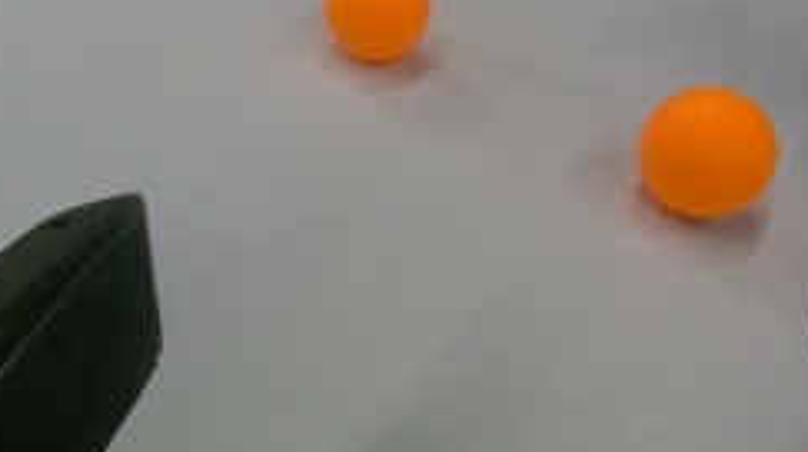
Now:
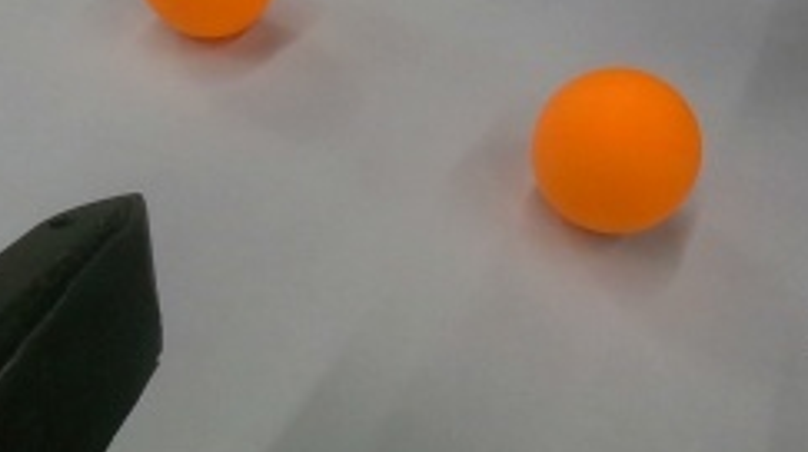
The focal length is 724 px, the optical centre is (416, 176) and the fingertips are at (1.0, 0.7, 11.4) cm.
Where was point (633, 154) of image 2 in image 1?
[723, 148]
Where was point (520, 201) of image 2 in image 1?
[625, 192]
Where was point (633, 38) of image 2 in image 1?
[719, 76]
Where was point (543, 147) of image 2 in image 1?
[648, 147]
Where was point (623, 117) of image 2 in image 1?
[714, 123]
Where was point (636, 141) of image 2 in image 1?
[726, 138]
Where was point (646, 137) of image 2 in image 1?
[732, 140]
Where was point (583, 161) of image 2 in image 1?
[681, 157]
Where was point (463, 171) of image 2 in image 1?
[576, 170]
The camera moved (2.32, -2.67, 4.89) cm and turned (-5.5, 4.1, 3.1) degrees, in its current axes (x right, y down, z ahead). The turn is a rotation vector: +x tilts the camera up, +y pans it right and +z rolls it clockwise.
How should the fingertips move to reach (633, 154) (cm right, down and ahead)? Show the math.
Same point in image 1: (723, 148)
Lens distortion: small
Without the rotation = (723, 148) rotated by (5.5, -4.1, -3.1) degrees = (662, 65)
Shift in y = 65 − 154 = -89 px
Pixels from centre = 65 − 176 = -111 px
Depth = (focal length × move down − pixels from centre × move ahead) ÷ shift = (724 × (-2.67) − (-111) × 4.89) ÷ (-89) = (-1933.08 − (-542.79)) ÷ (-89) = -1390.29 ÷ (-89) = 15.6 cm
Right of the camera = (x − centre x) × depth ÷ focal length = (633 − 416) × 15.6 ÷ 724 = 4.7 cm
Down from the camera = (y − centre y) × depth ÷ focal length = (154 − 176) × 15.6 ÷ 724 = -0.5 cm
Offset = (right, down, depth) − fingertips = (4.7, -0.5, 15.6) − (1.0, 0.7, 11.4) = (3.7, -1.2, 4.2) cm
Between the fingers? no
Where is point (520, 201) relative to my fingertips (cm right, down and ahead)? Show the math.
Same point in image 1: (625, 192)
Lens distortion: small
Without the rotation = (625, 192) rotated by (5.5, -4.1, -3.1) degrees = (569, 113)
Shift in y = 113 − 201 = -88 px
Pixels from centre = 113 − 176 = -63 px
Depth = (focal length × move down − pixels from centre × move ahead) ÷ shift = (724 × (-2.67) − (-63) × 4.89) ÷ (-88) = (-1933.08 − (-308.07)) ÷ (-88) = -1625.01 ÷ (-88) = 18.5 cm
Right of the camera = (x − centre x) × depth ÷ focal length = (520 − 416) × 18.5 ÷ 724 = 2.7 cm
Down from the camera = (y − centre y) × depth ÷ focal length = (201 − 176) × 18.5 ÷ 724 = 0.6 cm
Offset = (right, down, depth) − fingertips = (2.7, 0.6, 18.5) − (1.0, 0.7, 11.4) = (1.7, -0.1, 7.1) cm
Between the fingers? no
